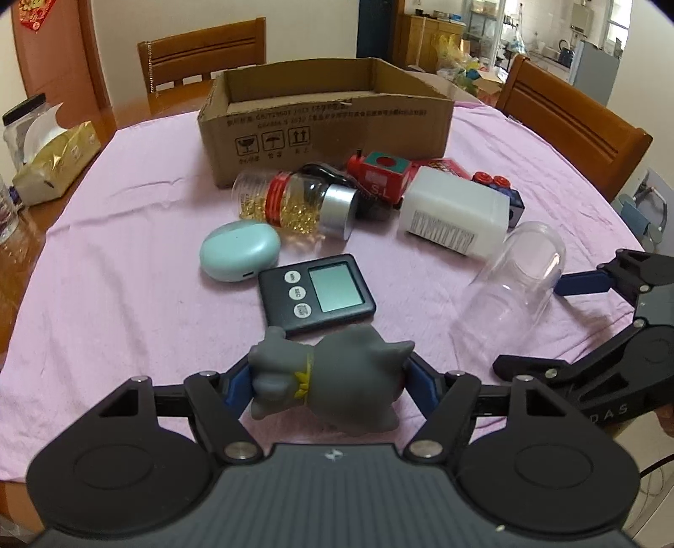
> How far away from the viewer does the red toy block sit in inches? Reply in plain English.
The red toy block lies at roughly 9.1 inches from the camera.
> Width across the black timer, please. Answer in inches. Reply in plain English.
The width across the black timer works out to 2.7 inches.
> For this photo, is the capsule jar or the open cardboard box closer to the camera? Reply in plain English.
For the capsule jar versus the open cardboard box, closer to the camera is the capsule jar.
> What is the true 3D distance from the capsule jar at (303, 202) to the mint case at (238, 251) in inches? Reply in plain English.
The mint case lies at a distance from the capsule jar of about 2.2 inches.
